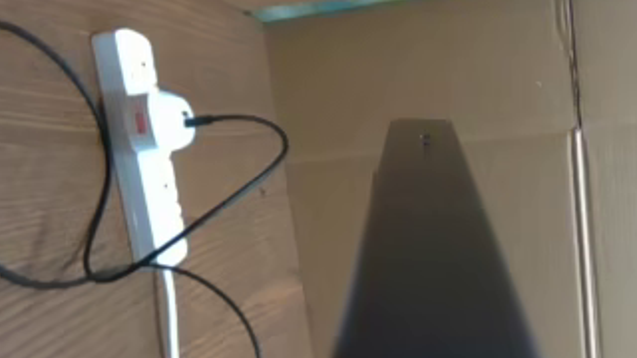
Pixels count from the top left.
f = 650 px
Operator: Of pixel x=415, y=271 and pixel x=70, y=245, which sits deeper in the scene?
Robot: Pixel x=70, y=245, it's more distant.
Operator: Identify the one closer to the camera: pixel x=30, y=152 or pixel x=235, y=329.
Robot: It looks like pixel x=30, y=152 is nearer.
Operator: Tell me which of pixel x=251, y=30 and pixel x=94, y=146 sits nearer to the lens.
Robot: Pixel x=94, y=146 sits closer.
